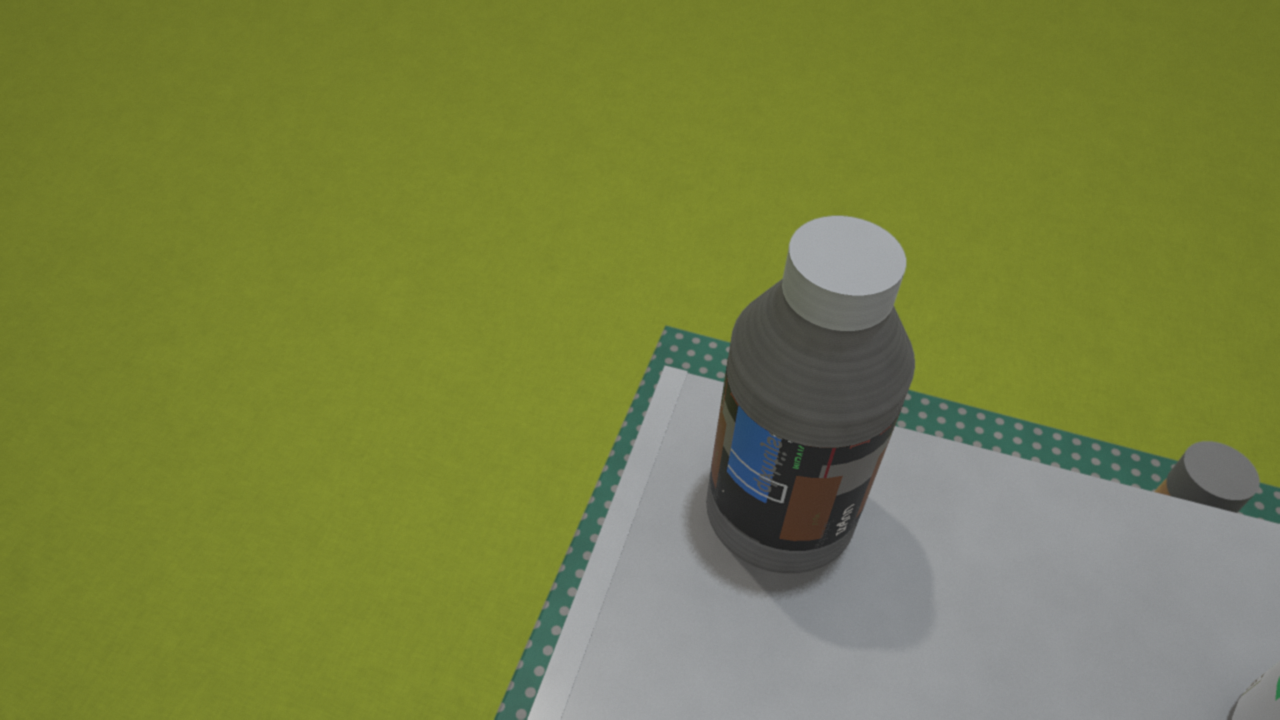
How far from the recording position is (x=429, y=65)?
2.21 m

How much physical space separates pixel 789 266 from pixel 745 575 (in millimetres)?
119

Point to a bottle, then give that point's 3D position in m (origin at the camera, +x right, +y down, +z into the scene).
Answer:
(810, 398), at (0.045, 0.010, 0.259)

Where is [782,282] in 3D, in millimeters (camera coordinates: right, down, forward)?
(38, -21, 261)

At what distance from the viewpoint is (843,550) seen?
328 mm

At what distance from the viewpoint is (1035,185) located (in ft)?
6.53

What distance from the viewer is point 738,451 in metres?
0.29

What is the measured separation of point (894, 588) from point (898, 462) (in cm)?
5.2

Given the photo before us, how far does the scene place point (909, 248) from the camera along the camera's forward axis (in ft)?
6.07

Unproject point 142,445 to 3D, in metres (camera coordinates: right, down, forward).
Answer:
(-0.764, 0.131, 1.494)

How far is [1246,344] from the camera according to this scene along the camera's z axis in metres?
1.72

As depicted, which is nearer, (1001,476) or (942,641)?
(942,641)

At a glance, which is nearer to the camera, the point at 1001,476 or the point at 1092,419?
the point at 1001,476

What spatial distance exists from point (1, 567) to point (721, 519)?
4.580ft

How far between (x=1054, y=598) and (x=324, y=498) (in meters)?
1.28

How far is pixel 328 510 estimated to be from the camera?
4.688 ft

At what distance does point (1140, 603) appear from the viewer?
0.32m

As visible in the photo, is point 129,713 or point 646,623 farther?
point 129,713
